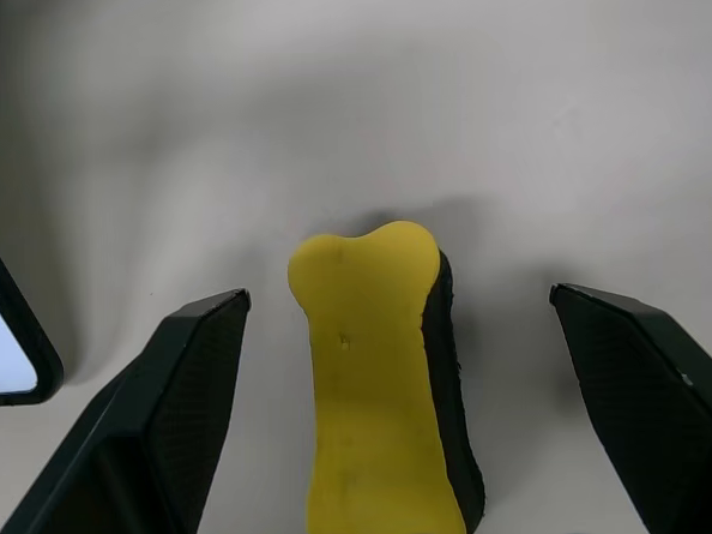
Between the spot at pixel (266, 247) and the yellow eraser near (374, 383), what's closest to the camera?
yellow eraser near (374, 383)
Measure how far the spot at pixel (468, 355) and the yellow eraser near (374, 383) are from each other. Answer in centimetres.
2.8
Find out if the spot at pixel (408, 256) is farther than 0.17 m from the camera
no
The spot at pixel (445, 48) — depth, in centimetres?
11.6
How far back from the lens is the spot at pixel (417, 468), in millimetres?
89
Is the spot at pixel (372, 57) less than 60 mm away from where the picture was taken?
no
